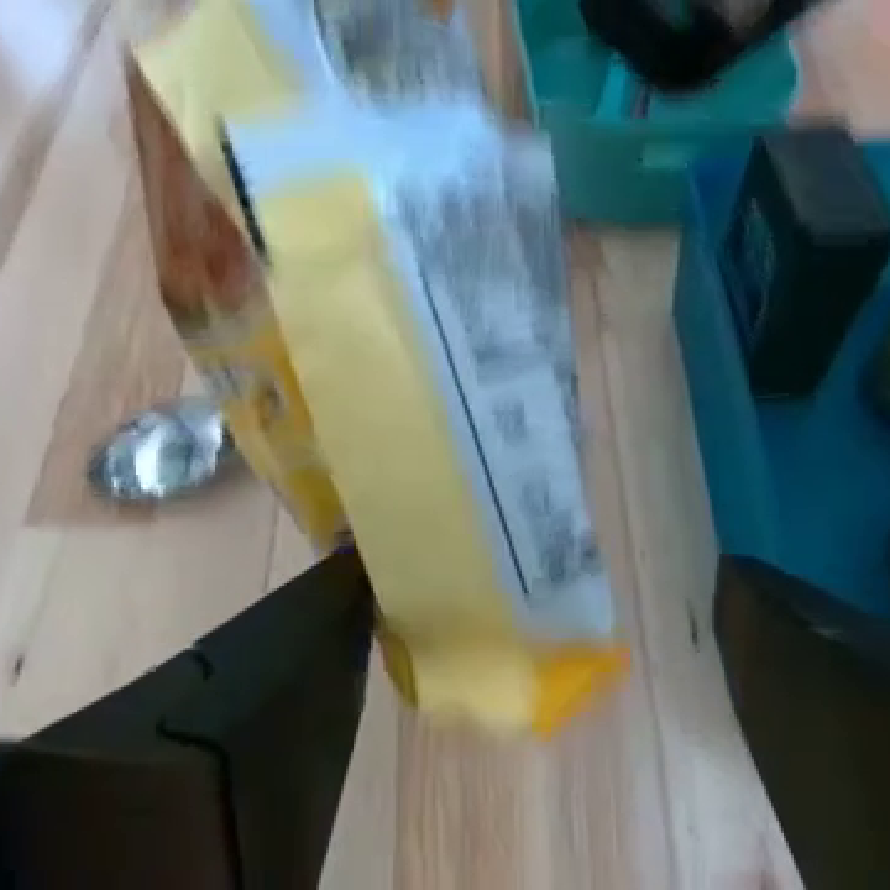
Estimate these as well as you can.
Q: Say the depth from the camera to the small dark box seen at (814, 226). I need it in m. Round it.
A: 0.23 meters
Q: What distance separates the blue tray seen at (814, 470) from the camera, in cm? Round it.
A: 29 centimeters
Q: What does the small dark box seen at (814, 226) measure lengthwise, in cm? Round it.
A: 9 centimeters
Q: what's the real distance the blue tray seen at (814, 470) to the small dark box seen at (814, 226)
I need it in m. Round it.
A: 0.09 meters
